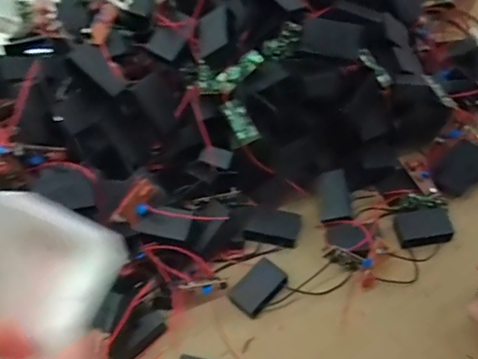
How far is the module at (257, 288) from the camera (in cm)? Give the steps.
Opposite edges: (278, 266), (238, 309)
True size ≈ 5.0 cm
Size in pixels = √((278 − 238)² + (309 − 266)²) = 59 px
Focal length ≈ 480 px
Depth = focal length × true size ÷ size in pixels = 480 × 5.0 ÷ 59 = 40.7 cm
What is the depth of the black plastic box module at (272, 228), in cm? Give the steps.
Opposite edges: (245, 223), (300, 234)
True size ≈ 5.1 cm
Size in pixels = √((300 − 245)² + (234 − 223)²) = 56 px
Depth = focal length × true size ÷ size in pixels = 480 × 5.1 ÷ 56 = 43.7 cm
